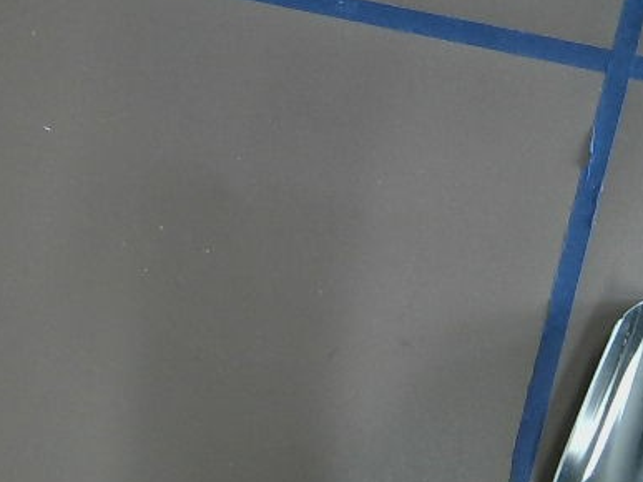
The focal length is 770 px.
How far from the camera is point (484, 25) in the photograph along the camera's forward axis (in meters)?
0.331

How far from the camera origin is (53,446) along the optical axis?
35.3 cm

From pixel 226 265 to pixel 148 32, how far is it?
108 millimetres

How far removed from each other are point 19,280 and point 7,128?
0.068 m

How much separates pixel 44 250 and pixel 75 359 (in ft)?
0.170

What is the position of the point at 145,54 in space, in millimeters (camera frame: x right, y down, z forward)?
(-78, -83, 345)

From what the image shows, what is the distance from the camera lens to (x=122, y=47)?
1.134ft

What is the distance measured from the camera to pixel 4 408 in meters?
0.354

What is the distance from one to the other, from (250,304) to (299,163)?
0.218 feet

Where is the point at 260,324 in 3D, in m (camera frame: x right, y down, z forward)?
(-0.027, 0.038, 0.343)

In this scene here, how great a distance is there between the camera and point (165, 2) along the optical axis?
1.127 ft

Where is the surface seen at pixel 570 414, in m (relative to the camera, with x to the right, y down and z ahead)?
(0.109, 0.076, 0.331)

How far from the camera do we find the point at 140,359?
13.71 inches

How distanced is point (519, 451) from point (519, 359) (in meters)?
0.040

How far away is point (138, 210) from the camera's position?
1.137 feet

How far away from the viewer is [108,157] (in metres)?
0.347

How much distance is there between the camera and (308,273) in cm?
34.0

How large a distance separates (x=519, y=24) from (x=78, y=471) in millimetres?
279

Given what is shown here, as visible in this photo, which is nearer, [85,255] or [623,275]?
[623,275]

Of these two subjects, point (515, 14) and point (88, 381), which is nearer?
point (515, 14)
